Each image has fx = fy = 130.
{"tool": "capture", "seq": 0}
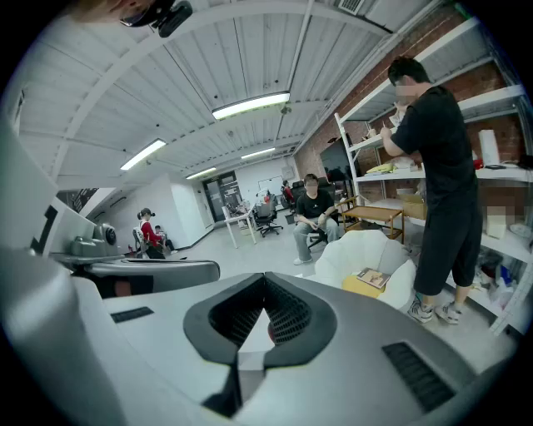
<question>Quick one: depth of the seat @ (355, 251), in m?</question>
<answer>1.00 m.</answer>
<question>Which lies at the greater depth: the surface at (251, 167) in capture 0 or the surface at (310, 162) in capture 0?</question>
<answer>The surface at (251, 167) in capture 0.</answer>
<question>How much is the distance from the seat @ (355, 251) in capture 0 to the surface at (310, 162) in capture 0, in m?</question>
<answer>3.98 m.</answer>
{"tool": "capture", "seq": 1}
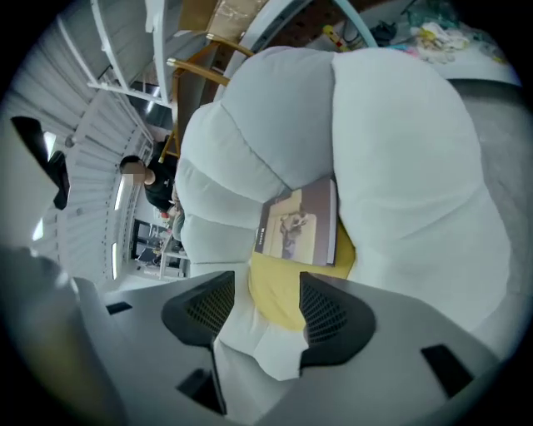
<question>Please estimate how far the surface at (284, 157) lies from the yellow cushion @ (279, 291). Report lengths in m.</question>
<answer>0.30 m.</answer>
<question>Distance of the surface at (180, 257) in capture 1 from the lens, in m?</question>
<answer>1.98 m.</answer>
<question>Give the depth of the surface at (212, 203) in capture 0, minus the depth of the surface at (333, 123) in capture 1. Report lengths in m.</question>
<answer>4.98 m.</answer>
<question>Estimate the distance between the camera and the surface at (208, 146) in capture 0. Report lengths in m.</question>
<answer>3.29 m.</answer>
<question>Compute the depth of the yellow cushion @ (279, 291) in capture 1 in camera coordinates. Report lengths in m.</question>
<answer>0.27 m.</answer>
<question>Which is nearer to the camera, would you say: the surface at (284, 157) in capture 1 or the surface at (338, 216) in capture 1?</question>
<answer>The surface at (338, 216) in capture 1.</answer>
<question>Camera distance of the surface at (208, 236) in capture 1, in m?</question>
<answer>0.45 m.</answer>
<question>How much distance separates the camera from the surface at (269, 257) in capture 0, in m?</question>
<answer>2.17 m.</answer>
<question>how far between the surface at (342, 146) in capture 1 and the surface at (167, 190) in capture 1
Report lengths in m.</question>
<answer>1.28 m.</answer>
